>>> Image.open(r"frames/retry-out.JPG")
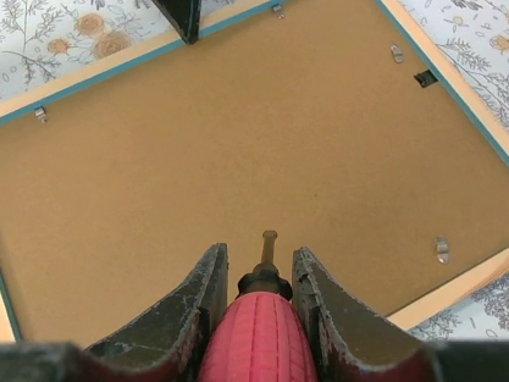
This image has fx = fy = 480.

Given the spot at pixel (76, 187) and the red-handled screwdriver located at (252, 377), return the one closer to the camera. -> red-handled screwdriver located at (252, 377)
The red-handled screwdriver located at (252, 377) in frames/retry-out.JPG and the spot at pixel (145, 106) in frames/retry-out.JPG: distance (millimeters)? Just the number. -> 381
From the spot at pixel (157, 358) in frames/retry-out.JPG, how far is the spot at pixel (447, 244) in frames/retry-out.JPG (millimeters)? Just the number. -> 342
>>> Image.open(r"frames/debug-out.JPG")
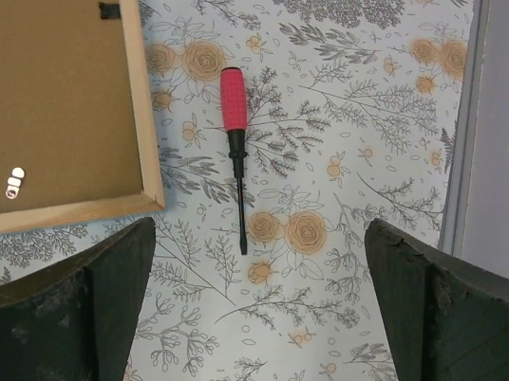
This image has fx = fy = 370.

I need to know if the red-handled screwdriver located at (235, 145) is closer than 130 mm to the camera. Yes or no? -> No.
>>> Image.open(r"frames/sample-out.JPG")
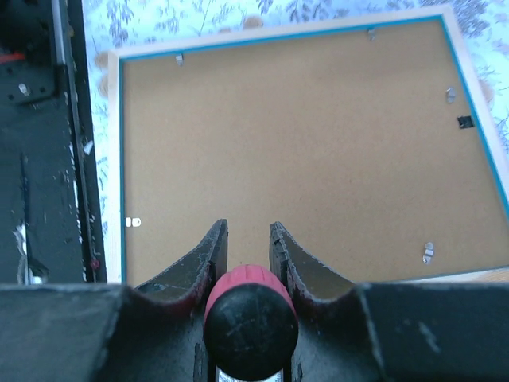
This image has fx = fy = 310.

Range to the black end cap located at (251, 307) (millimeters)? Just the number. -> 75
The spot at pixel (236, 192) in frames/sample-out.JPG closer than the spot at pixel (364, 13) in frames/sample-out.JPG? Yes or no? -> Yes.
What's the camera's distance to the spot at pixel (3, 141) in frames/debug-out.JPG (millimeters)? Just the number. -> 293
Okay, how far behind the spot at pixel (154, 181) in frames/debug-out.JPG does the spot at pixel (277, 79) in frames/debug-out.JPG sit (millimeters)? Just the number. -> 61
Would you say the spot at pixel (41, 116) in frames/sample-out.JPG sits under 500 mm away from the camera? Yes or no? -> Yes.
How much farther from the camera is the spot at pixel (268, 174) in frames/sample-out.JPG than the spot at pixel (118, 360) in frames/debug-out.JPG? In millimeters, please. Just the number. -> 234
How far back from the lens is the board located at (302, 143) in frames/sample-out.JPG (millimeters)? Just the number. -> 357
